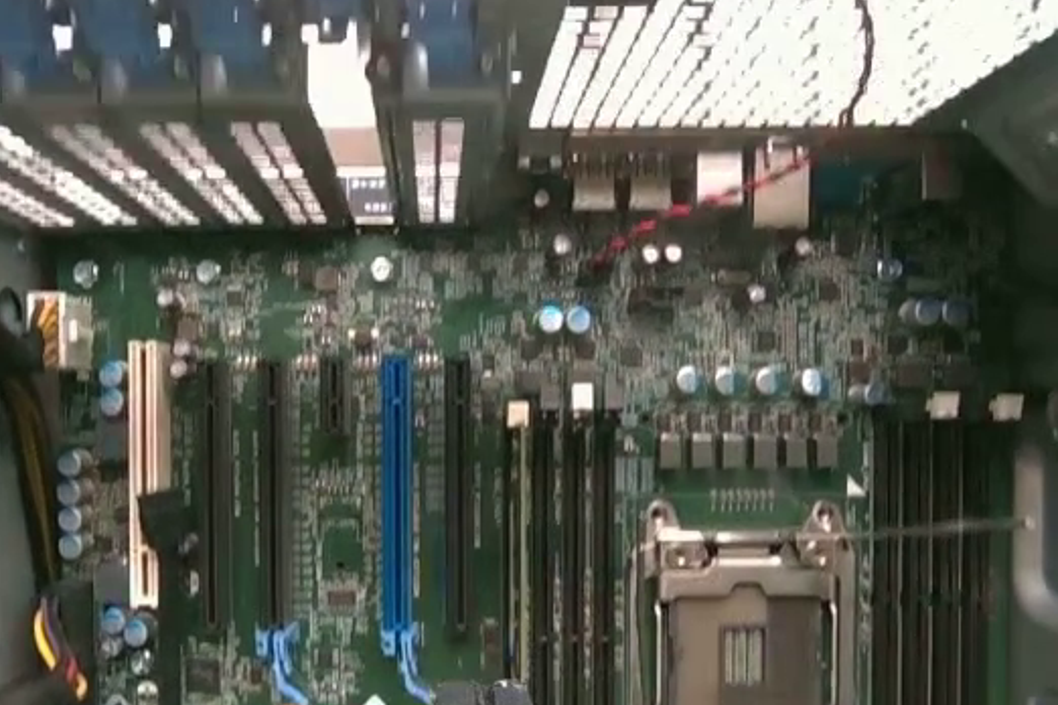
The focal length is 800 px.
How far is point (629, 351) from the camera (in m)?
0.27
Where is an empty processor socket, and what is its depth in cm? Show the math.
Location: (742, 641)
Endpoints: (661, 645), (851, 641)
Apparent span = √((851 − 661)² + (645 − 641)²) = 190 px
True span ≈ 6.5 cm
Depth = focal length × true span ÷ apparent span = 800 × 6.5 ÷ 190 = 27.4 cm
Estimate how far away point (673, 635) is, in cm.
26.6
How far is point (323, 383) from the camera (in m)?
0.26
